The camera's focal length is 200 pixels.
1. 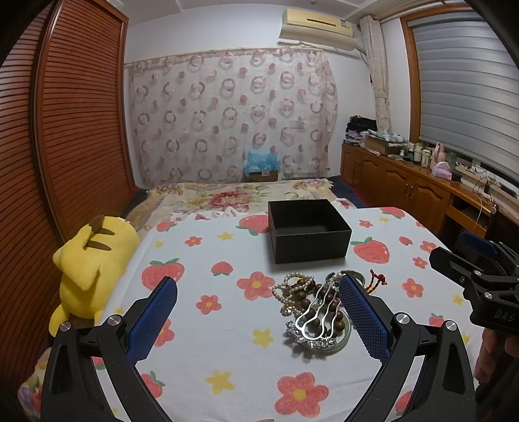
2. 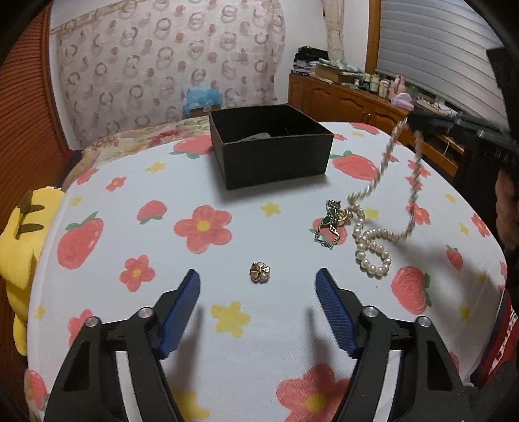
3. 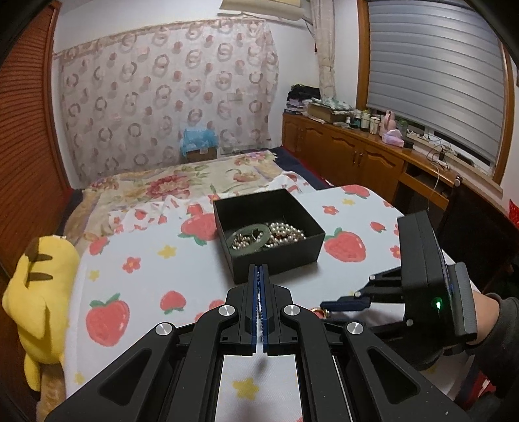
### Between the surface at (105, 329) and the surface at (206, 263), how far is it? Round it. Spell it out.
Eighteen centimetres.

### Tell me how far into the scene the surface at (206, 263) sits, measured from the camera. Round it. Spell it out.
Twenty-eight centimetres.

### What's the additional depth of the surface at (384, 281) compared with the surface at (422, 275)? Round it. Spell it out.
Ten centimetres.

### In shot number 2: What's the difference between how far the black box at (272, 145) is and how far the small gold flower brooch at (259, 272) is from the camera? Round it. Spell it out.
Five centimetres.

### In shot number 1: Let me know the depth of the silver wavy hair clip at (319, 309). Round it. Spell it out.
Twenty-three centimetres.

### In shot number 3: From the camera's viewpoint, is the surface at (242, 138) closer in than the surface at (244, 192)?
No.

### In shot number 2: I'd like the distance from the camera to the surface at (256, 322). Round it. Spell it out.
Twelve centimetres.

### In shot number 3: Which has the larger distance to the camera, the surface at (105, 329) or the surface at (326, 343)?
The surface at (105, 329).

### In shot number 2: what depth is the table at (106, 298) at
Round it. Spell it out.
Twelve centimetres.

